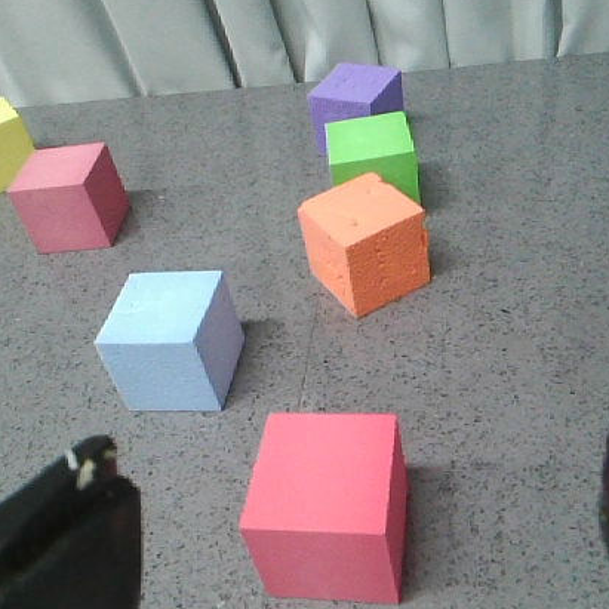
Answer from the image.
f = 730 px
wrist view, how much up or down to line the jaws with the red cube at column 322, row 526? Use a full sentence.
Answer: The TCP, moving up or down in the tool frame to center on the red cube at column 322, row 526, needs to go 5.0 inches down.
sideways offset the red cube at column 322, row 526 vs gripper
Use a full sentence.
Answer: Measured left/right from the fingertips, the red cube at column 322, row 526 sits 0.6 inches left.
What forward advance puts the fingertips level with the red cube at column 322, row 526? Use a full sentence.
Answer: In the pointing direction, the distance still to close between the jaws and the red cube at column 322, row 526 is 5.8 inches.
